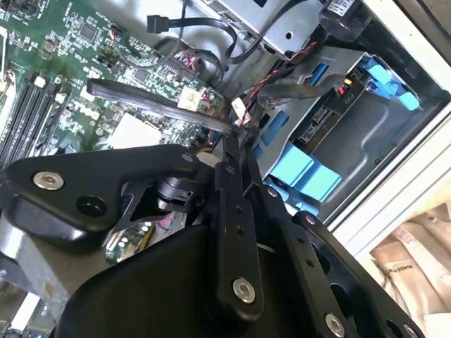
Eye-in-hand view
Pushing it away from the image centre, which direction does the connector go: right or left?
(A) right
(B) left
(B)
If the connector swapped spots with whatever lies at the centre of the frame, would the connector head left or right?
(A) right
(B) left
(A)
